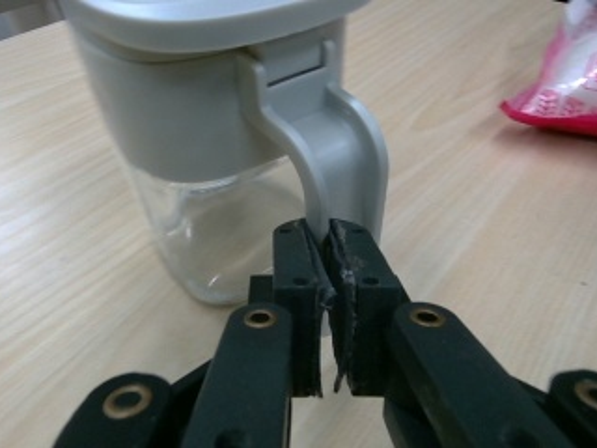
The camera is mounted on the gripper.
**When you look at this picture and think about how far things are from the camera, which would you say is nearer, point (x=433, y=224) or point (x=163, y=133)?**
point (x=163, y=133)

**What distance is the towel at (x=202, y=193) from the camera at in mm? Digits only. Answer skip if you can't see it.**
skip

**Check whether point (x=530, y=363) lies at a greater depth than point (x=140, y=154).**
yes

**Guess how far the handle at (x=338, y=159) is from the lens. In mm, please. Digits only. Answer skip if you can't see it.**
101

